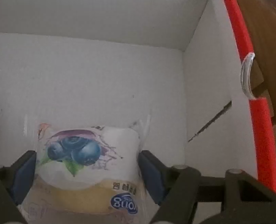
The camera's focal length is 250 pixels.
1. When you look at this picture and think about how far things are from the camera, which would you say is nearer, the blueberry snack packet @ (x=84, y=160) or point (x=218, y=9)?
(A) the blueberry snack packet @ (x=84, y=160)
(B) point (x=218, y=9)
A
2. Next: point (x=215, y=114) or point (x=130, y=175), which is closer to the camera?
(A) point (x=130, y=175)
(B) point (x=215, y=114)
A
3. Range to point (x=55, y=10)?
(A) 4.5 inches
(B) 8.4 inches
B
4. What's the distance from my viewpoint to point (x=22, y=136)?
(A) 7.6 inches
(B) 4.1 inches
A
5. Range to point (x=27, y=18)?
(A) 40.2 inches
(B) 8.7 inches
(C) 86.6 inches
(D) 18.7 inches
B
